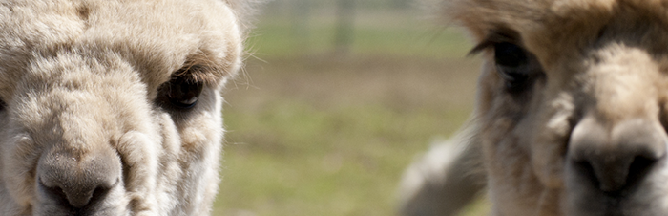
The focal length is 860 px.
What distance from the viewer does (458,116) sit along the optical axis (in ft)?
46.2

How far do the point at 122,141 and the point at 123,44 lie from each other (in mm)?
296

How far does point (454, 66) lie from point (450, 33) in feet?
55.0

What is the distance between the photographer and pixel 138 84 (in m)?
2.65

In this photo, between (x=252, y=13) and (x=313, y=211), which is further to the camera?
(x=313, y=211)

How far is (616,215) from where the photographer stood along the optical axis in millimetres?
2129

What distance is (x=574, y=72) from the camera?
231 centimetres

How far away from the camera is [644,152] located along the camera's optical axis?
79.8 inches

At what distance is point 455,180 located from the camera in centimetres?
856

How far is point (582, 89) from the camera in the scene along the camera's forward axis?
2.25m

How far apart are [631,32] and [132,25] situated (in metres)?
1.45

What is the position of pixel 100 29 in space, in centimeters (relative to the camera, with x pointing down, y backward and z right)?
(-23, -260, -69)

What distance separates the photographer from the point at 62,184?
2.43 m

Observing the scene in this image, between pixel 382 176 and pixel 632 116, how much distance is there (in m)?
8.53

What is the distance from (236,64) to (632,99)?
1.42m

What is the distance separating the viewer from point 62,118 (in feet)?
8.14

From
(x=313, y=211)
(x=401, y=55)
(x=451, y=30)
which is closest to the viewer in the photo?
(x=451, y=30)

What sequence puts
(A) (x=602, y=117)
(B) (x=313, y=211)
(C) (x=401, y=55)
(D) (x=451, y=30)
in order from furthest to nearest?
(C) (x=401, y=55)
(B) (x=313, y=211)
(D) (x=451, y=30)
(A) (x=602, y=117)

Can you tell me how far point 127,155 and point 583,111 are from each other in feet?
4.28

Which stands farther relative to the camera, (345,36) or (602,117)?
(345,36)

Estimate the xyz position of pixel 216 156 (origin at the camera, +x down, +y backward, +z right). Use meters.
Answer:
(0.18, -3.18, -0.43)

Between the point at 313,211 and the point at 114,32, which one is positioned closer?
the point at 114,32

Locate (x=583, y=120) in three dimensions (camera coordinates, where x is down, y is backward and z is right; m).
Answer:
(0.03, -2.14, 0.62)
